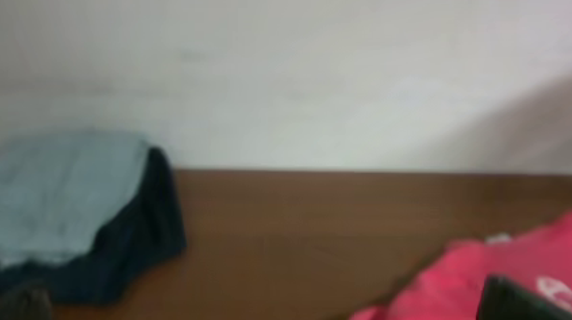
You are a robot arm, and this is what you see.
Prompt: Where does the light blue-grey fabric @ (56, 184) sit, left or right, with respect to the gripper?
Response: left

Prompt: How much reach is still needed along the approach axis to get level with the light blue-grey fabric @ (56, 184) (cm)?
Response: 32.4 centimeters

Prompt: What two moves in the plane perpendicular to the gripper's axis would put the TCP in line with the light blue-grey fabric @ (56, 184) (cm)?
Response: left 22.3 centimeters, down 16.7 centimeters

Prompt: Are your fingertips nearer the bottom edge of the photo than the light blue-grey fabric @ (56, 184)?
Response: yes

